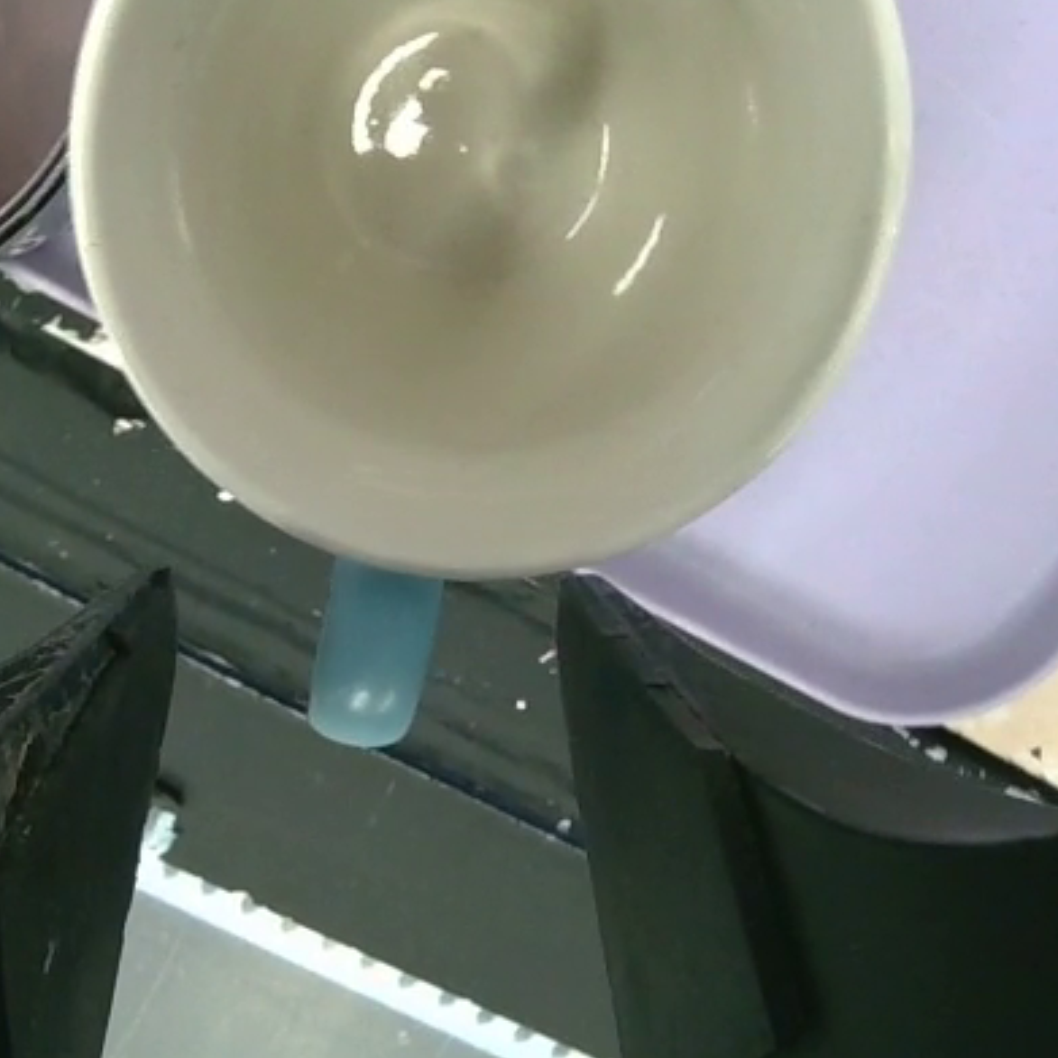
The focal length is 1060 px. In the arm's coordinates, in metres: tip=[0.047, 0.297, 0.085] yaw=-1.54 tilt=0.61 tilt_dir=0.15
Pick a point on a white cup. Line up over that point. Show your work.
White cup: at (493, 115)
Spot straight below the gripper: (368, 604)
Gap right in the image ~ 0.016 m
Gap up in the image ~ 0.069 m
Image right, in the arm's axes = (cos(yaw), sin(yaw)) = (cos(-1.54), sin(-1.54)) = (0.031, -1.000)
Image up, in the arm's axes = (-sin(yaw), cos(yaw)) = (1.000, 0.031)
Move = gap right * image right + gap up * image up = 0.016 * (0.031, -1.000) + 0.069 * (1.000, 0.031) = (0.069, -0.014) m
New position = tip + move = (0.047, 0.297) + (0.069, -0.014) = (0.116, 0.283) m
Distance to move = sqrt(0.069**2 + (-0.014)**2) = 0.070 m
Lined up before moving (within 0.02 m)? 0.070 >= 0.02, so no
